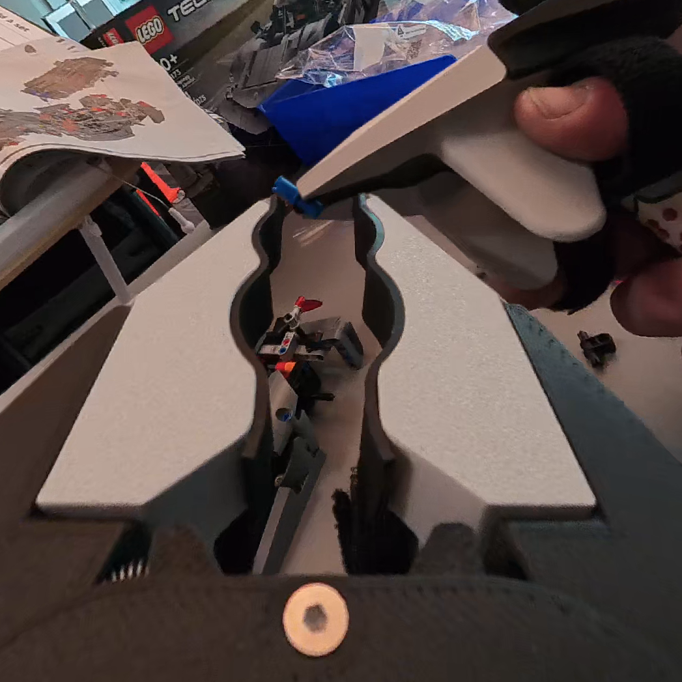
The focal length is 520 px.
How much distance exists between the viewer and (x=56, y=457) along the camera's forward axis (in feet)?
0.230

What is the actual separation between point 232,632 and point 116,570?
0.018 m

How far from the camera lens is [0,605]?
0.058 metres

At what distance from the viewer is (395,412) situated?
77 millimetres

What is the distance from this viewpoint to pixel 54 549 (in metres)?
0.062

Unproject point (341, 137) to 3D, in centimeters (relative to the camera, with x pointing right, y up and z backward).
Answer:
(-0.1, 23.4, -55.9)

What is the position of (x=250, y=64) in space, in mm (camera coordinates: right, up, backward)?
(-111, 339, -584)

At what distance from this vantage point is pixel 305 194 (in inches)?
5.55

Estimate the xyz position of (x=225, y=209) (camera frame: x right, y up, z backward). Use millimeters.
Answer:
(-147, 171, -635)

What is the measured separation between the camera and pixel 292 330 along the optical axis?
0.368m

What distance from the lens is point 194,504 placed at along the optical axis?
0.070m

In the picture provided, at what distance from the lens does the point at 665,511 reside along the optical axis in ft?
0.223

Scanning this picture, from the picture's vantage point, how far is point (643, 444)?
0.075m
